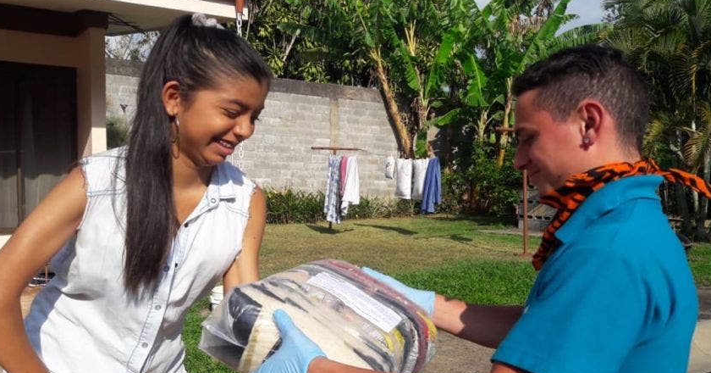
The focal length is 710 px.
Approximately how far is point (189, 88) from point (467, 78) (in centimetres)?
1749

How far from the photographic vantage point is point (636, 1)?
1380 centimetres

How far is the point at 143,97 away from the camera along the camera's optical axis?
196 cm

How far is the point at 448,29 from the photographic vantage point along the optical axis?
17749mm

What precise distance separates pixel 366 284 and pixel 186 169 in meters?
0.61

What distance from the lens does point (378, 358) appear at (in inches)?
64.8

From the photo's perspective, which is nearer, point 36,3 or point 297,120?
point 36,3

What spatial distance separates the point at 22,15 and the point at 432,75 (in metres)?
11.9

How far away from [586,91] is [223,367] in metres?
4.05

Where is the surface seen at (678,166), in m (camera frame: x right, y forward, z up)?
(6.95, 15.25, 0.43)

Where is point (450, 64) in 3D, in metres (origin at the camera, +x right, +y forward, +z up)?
(2.35, 17.50, 3.02)

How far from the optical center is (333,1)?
55.7 ft

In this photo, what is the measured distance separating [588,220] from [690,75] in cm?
1307

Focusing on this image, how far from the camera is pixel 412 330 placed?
182 centimetres

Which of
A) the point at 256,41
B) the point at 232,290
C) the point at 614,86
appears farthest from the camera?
the point at 256,41

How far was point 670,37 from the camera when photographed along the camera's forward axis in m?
13.0

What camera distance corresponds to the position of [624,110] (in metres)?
1.54

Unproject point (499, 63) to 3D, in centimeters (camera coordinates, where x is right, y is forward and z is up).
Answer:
(346, 1701, 295)

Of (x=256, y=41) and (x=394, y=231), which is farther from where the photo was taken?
(x=256, y=41)

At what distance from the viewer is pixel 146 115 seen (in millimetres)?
1943

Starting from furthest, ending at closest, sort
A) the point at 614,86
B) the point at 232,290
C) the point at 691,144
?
the point at 691,144 > the point at 232,290 > the point at 614,86

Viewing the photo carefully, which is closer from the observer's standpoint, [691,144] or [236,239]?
[236,239]

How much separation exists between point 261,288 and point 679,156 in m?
14.3
